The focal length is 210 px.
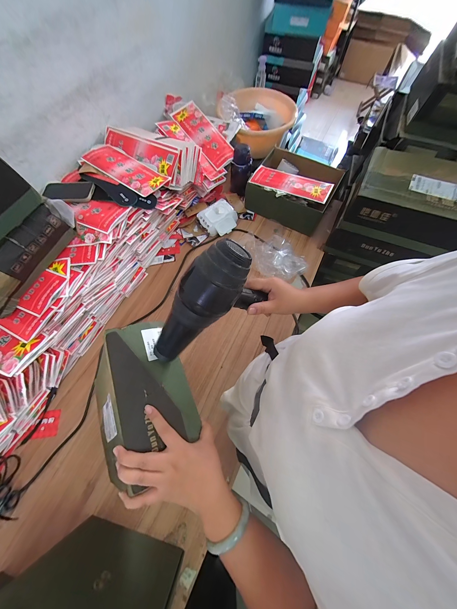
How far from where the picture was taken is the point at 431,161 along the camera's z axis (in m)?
0.673

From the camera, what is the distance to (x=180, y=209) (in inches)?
33.61

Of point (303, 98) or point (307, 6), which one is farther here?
point (303, 98)

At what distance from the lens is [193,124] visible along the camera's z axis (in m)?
0.848

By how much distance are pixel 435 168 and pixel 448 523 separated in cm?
94.3

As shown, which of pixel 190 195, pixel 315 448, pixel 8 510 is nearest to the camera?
pixel 315 448

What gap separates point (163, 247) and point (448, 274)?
835 millimetres

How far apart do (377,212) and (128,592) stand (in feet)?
3.400

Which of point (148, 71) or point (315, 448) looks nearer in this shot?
point (315, 448)

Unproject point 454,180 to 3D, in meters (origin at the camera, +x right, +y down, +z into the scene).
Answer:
(0.672, -0.370, 0.616)

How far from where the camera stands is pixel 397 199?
0.595 metres

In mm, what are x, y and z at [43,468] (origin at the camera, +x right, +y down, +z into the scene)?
(-508, 452, 569)

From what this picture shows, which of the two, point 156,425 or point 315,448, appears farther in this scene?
point 156,425

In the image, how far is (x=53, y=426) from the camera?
2.003ft

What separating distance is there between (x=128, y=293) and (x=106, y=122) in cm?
60.8

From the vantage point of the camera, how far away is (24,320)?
534 millimetres

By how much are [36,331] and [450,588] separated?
73.1 centimetres

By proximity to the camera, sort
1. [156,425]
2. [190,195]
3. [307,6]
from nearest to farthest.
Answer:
[156,425]
[190,195]
[307,6]

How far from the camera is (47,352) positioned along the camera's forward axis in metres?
0.577

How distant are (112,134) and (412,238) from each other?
106.4cm

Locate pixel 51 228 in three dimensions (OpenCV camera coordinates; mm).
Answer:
(-437, -188, 510)

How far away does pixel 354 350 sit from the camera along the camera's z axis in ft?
0.749

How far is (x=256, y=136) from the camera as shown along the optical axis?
1032 mm
